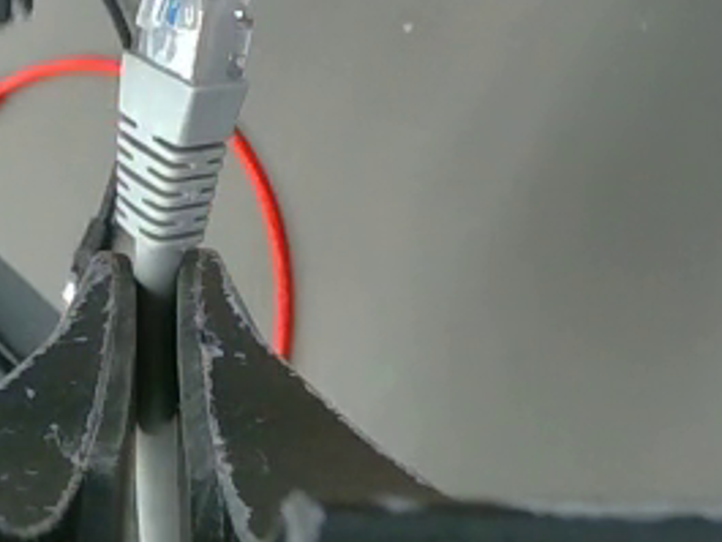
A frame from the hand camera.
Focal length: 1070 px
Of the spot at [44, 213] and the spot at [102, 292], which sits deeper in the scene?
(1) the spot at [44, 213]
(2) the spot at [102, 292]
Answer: 1
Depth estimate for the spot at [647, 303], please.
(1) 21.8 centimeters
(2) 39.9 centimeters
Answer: 2
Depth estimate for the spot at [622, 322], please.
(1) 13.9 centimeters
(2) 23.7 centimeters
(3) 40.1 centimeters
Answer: 3
